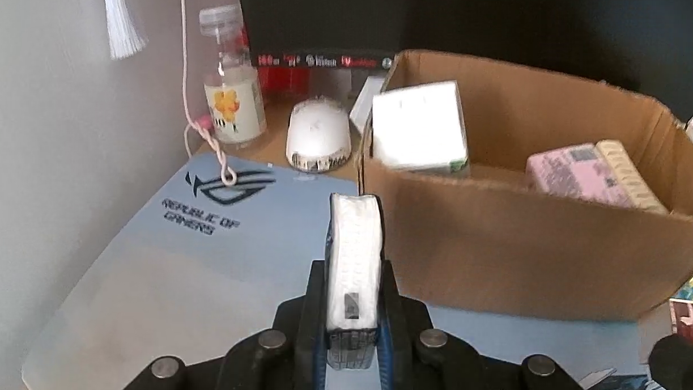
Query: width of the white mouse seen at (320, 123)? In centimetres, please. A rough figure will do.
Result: 6
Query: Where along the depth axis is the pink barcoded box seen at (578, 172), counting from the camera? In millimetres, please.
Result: 223
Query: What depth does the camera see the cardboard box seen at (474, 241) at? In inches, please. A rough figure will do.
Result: 6
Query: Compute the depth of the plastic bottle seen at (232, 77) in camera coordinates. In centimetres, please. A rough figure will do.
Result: 30
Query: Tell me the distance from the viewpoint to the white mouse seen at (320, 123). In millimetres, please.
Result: 323
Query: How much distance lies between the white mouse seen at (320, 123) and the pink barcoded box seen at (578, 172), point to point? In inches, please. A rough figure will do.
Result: 9
